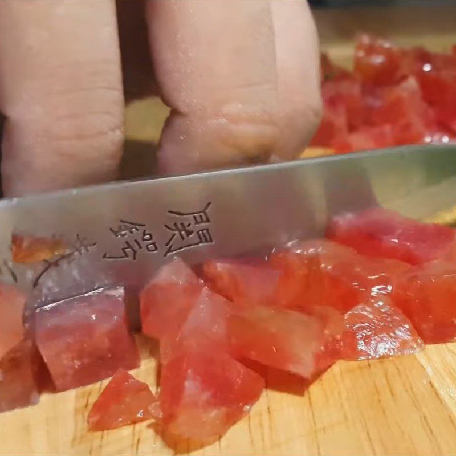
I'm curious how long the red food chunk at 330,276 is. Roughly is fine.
My estimate is 2 centimetres.
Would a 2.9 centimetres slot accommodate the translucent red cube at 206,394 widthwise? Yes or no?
yes
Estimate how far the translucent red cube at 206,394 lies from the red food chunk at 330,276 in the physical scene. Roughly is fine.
About 3 centimetres.
